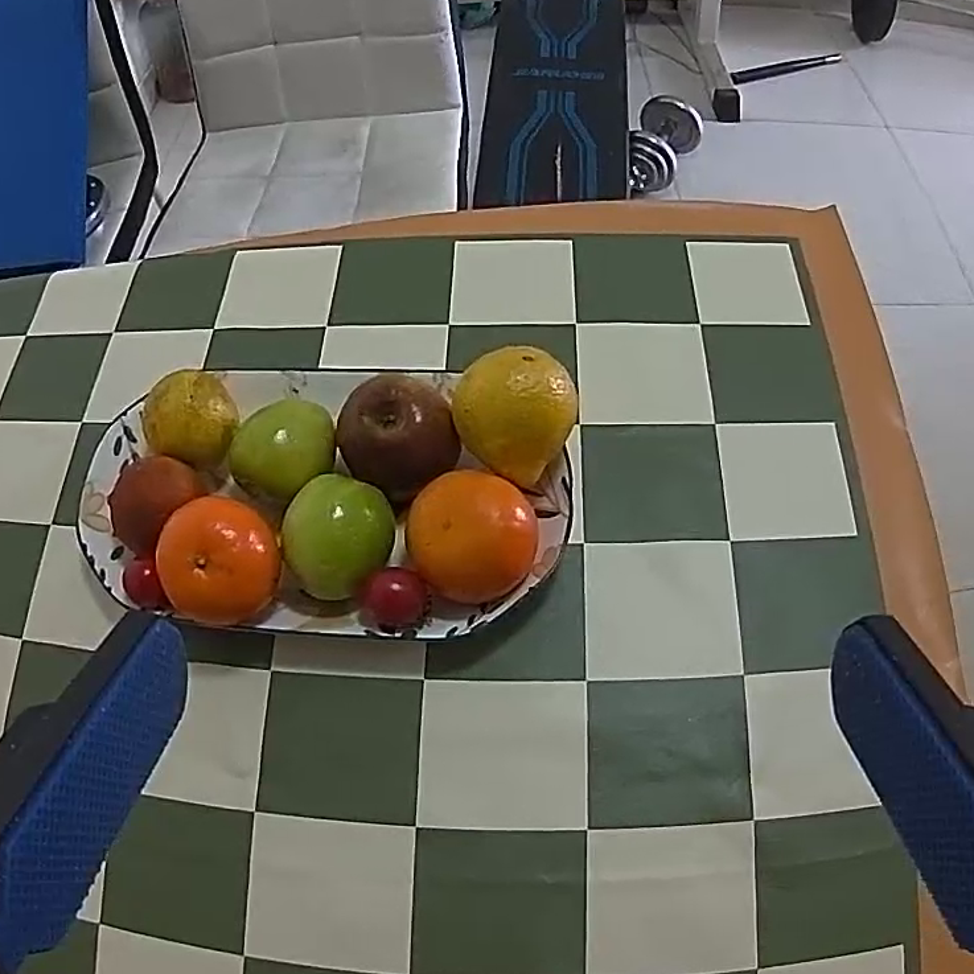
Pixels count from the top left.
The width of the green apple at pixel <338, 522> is 2.3 in.
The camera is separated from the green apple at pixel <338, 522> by 15.2 in.
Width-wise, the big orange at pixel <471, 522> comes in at 2.5 in.
